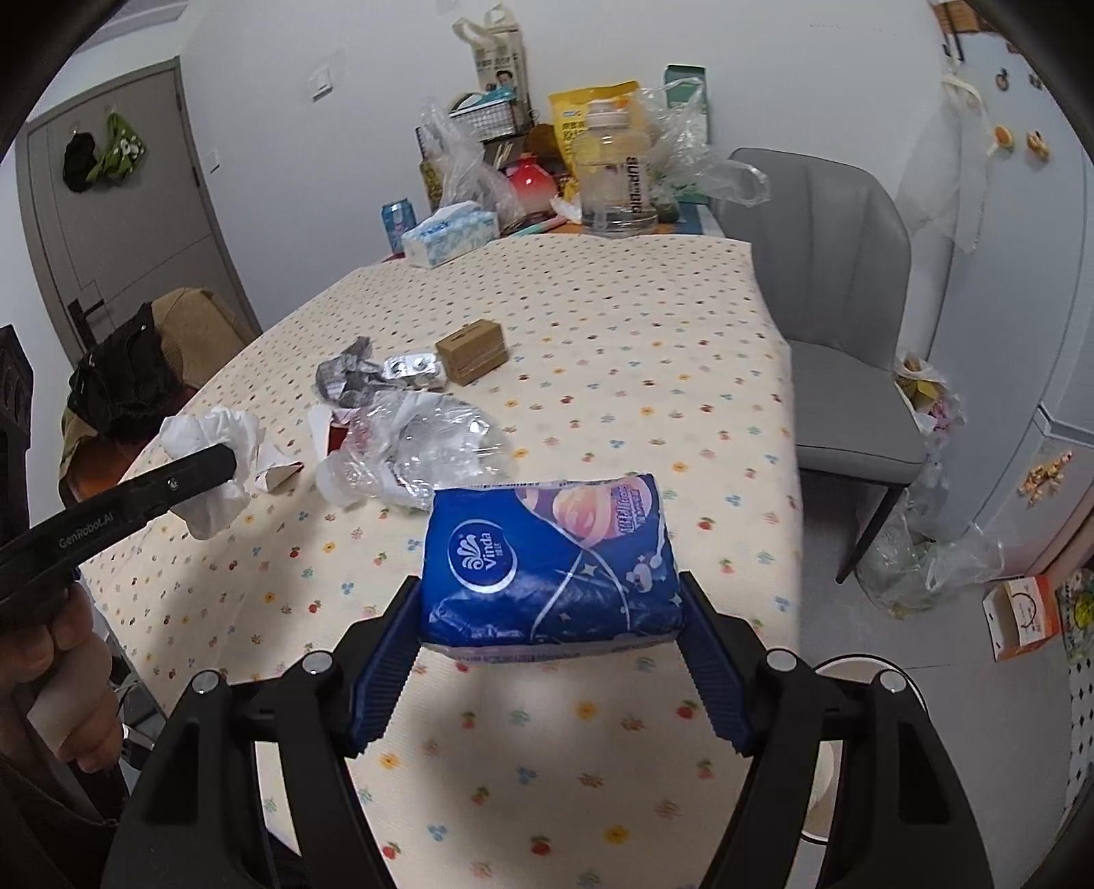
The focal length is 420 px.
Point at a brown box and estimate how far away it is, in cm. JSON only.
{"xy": [469, 353], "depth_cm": 29.4}
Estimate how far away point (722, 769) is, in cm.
11.1
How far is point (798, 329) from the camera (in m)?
0.837
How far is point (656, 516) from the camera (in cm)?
12.0
